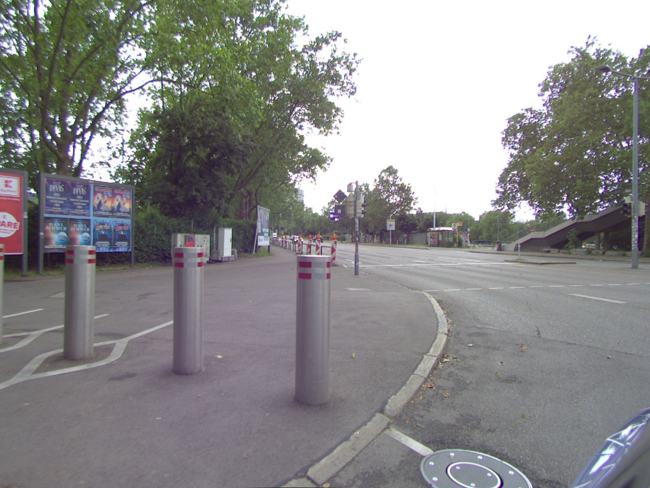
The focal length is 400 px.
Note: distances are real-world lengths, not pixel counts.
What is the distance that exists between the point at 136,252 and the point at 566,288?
55.1 ft

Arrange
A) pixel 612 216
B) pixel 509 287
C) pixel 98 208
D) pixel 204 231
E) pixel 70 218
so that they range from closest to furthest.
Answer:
pixel 509 287 < pixel 70 218 < pixel 98 208 < pixel 204 231 < pixel 612 216

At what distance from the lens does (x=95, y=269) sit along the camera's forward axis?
15094 mm

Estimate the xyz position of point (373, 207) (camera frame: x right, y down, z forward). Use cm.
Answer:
(950, -692, 8043)

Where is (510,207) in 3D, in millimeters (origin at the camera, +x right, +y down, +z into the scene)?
(21680, -4128, 49090)

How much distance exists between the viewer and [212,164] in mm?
22632

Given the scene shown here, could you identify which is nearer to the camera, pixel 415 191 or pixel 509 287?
pixel 509 287

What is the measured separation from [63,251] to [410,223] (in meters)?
61.8

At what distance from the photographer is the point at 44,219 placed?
13.6 meters

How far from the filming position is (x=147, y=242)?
1892cm

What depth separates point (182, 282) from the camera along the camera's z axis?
1171 centimetres

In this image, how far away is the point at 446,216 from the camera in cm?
6265

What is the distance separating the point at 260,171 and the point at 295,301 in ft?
62.1

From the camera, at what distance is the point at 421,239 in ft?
246

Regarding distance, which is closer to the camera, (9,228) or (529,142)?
(9,228)

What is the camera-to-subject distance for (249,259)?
22320 millimetres

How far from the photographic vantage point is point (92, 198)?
1518 cm

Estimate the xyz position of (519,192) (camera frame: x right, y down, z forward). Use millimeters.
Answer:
(22729, -5802, 49146)

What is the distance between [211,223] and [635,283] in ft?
64.5

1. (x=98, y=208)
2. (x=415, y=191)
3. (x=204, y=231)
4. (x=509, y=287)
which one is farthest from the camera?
(x=415, y=191)

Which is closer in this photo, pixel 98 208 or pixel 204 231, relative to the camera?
pixel 98 208

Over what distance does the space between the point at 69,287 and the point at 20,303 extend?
2460mm

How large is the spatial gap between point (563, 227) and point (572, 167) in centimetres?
860
